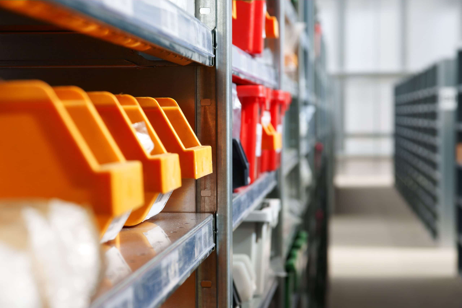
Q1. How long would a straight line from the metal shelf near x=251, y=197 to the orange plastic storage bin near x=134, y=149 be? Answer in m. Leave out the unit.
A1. 0.6

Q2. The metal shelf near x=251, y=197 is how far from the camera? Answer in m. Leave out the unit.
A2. 1.8

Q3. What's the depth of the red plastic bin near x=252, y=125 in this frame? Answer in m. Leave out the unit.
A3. 1.9

